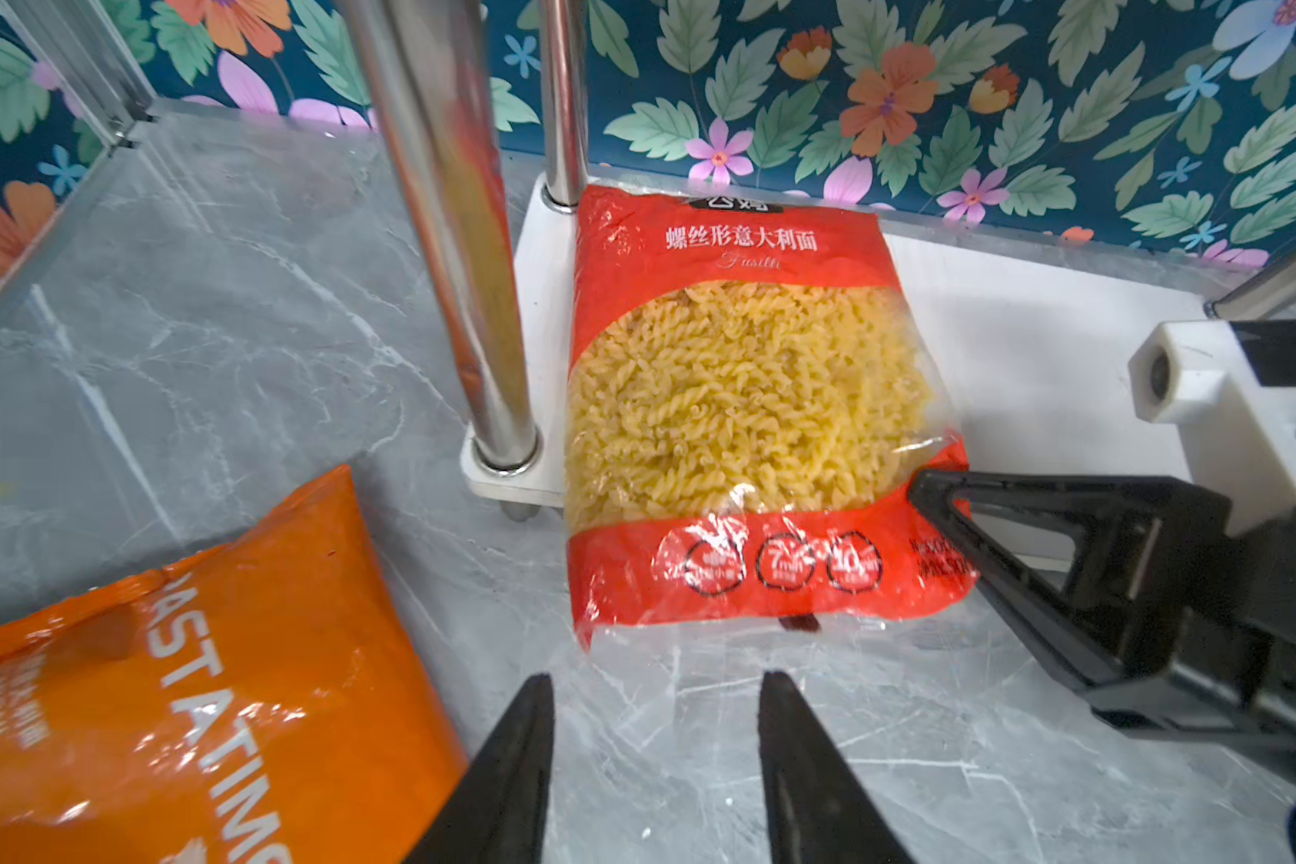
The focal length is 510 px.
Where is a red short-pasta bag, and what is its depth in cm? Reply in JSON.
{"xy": [759, 410], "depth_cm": 20.8}
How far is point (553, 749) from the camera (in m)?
0.073
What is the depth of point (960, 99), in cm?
41.4
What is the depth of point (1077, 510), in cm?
18.3
